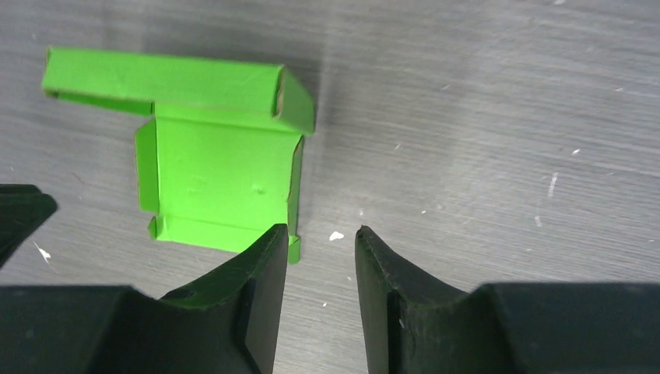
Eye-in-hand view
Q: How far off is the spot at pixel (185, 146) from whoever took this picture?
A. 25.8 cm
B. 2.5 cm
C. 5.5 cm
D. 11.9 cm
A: A
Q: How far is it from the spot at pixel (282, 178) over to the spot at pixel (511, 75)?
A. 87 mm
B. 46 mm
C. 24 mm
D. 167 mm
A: D
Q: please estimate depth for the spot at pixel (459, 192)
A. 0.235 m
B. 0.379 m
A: A
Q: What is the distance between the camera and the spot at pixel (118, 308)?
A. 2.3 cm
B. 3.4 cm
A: B
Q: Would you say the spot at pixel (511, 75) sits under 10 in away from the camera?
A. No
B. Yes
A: B
